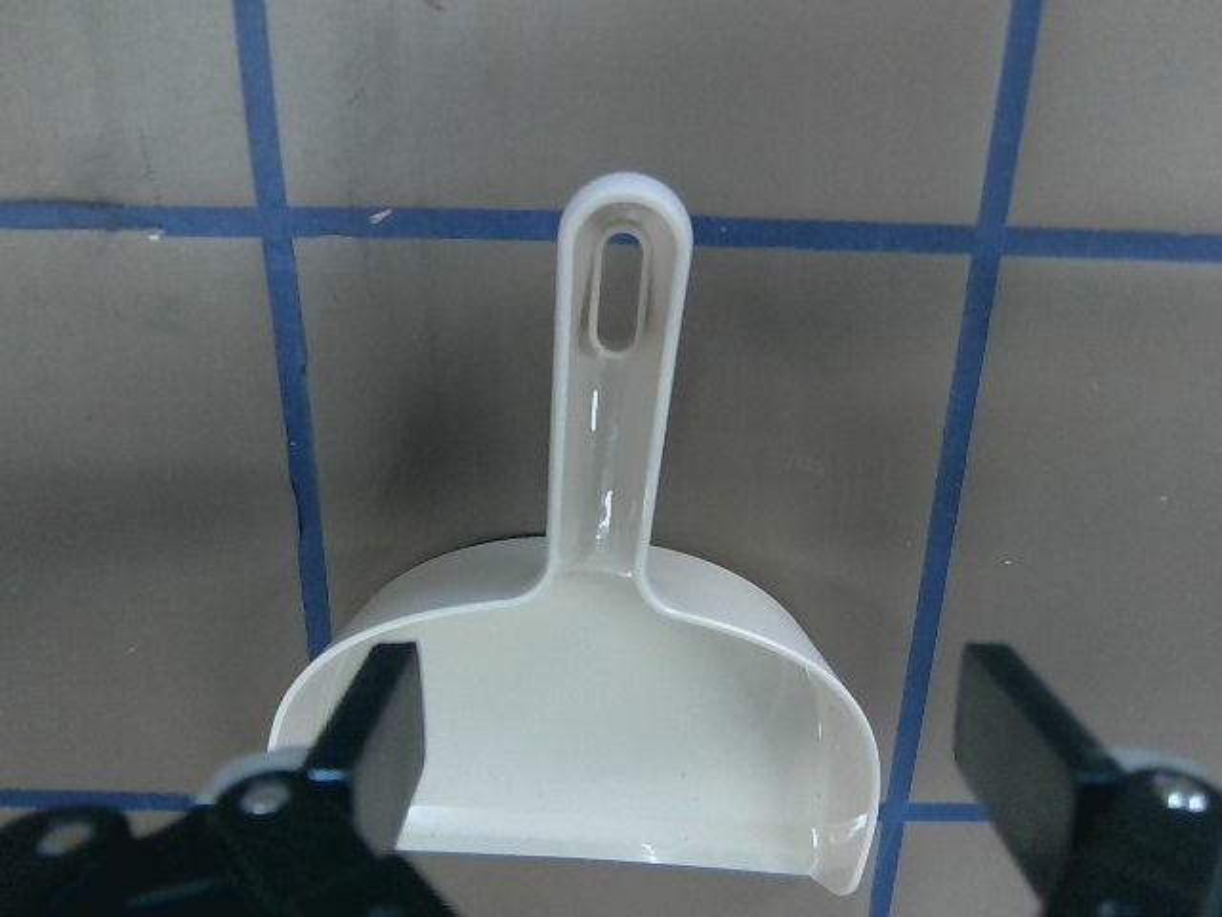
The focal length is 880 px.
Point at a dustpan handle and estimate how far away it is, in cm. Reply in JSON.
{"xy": [608, 392], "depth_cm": 30.6}
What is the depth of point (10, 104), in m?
0.280
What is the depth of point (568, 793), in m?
0.353
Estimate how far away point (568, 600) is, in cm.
32.8
